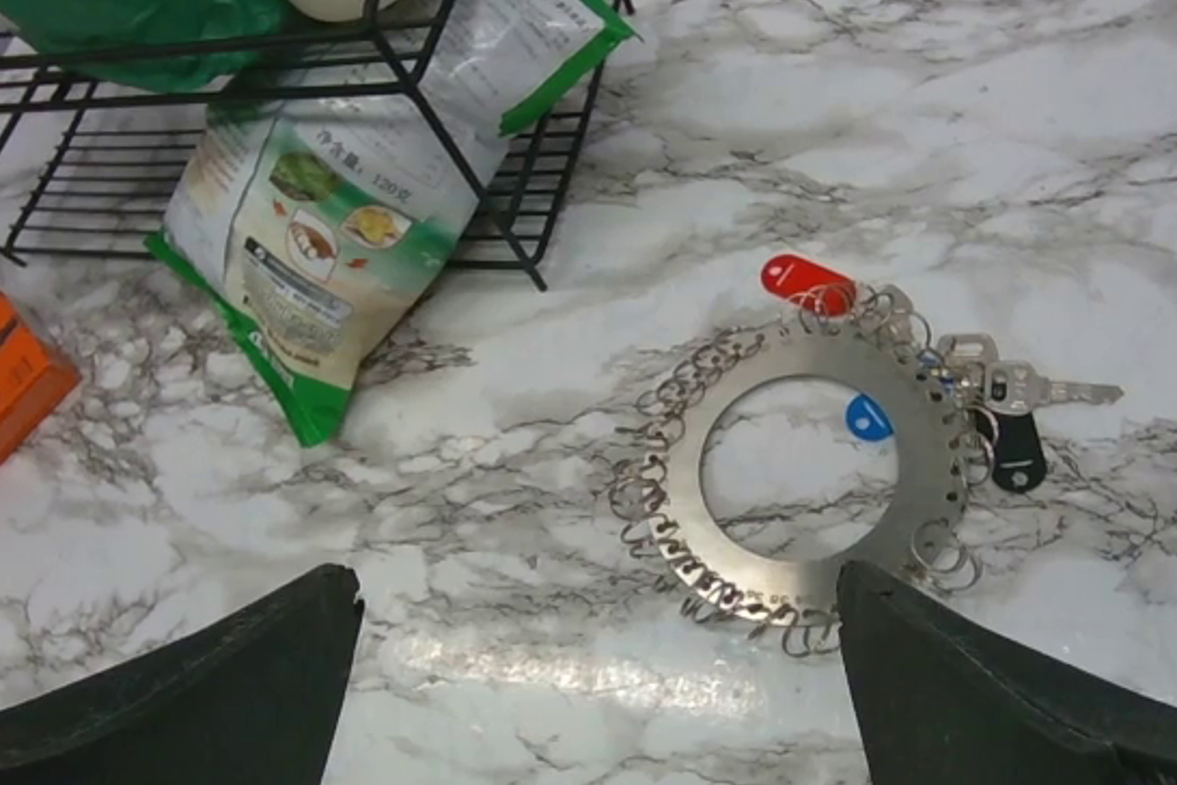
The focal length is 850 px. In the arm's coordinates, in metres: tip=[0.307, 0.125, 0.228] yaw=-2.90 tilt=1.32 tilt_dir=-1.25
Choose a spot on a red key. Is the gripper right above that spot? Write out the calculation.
Red key: at (790, 277)
Where the gripper would land: (775, 736)
Gap right in the picture ≈ 0.027 m
Gap up in the picture ≈ 0.211 m
Picture right, in the arm's axes = (cos(yaw), sin(yaw)) = (cos(-2.90), sin(-2.90)) = (-0.971, -0.239)
Picture up, in the arm's axes = (-sin(yaw), cos(yaw)) = (0.239, -0.971)
Move = gap right * picture right + gap up * picture up = 0.027 * (-0.971, -0.239) + 0.211 * (0.239, -0.971) = (0.024, -0.211) m
Goal = tip + move = (0.307, 0.125) + (0.024, -0.211) = (0.331, -0.086) m
Distance to move = sqrt(0.024^2 + (-0.211)^2) = 0.212 m
Lined up (within 0.02 m)? 0.212 >= 0.02, so no
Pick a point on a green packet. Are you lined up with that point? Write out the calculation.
Green packet: at (315, 212)
Where the gripper would land: (775, 736)
Gap right in the picture ≈ -0.183 m
Gap up in the picture ≈ 0.237 m
Picture right, in the arm's axes = (cos(yaw), sin(yaw)) = (cos(-2.90), sin(-2.90)) = (-0.971, -0.239)
Picture up, in the arm's axes = (-sin(yaw), cos(yaw)) = (0.239, -0.971)
Move = gap right * picture right + gap up * picture up = -0.183 * (-0.971, -0.239) + 0.237 * (0.239, -0.971) = (0.234, -0.186) m
Goal = tip + move = (0.307, 0.125) + (0.234, -0.186) = (0.541, -0.061) m
Distance to move = sqrt(0.234^2 + (-0.186)^2) = 0.299 m
Lined up (within 0.02 m)? 0.299 >= 0.02, so no
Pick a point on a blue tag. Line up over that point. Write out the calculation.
Blue tag: at (867, 421)
Where the gripper would land: (775, 736)
Gap right in the picture ≈ 0.052 m
Gap up in the picture ≈ 0.129 m
Picture right, in the arm's axes = (cos(yaw), sin(yaw)) = (cos(-2.90), sin(-2.90)) = (-0.971, -0.239)
Picture up, in the arm's axes = (-sin(yaw), cos(yaw)) = (0.239, -0.971)
Move = gap right * picture right + gap up * picture up = 0.052 * (-0.971, -0.239) + 0.129 * (0.239, -0.971) = (-0.020, -0.138) m
Goal = tip + move = (0.307, 0.125) + (-0.020, -0.138) = (0.287, -0.013) m
Distance to move = sqrt((-0.020)^2 + (-0.138)^2) = 0.139 m
Already lined up (within 0.02 m)? 0.139 >= 0.02, so no
